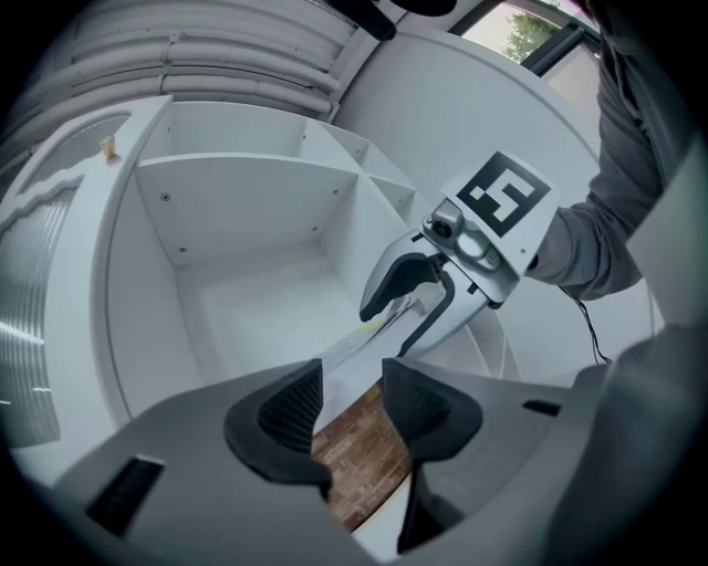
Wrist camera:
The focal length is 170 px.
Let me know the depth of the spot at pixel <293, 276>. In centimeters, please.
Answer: Approx. 41.8 cm
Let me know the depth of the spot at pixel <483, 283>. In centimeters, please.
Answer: Approx. 11.3 cm
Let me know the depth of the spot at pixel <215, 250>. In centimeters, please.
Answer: Approx. 27.6 cm
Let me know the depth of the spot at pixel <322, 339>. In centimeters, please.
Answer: Approx. 37.9 cm
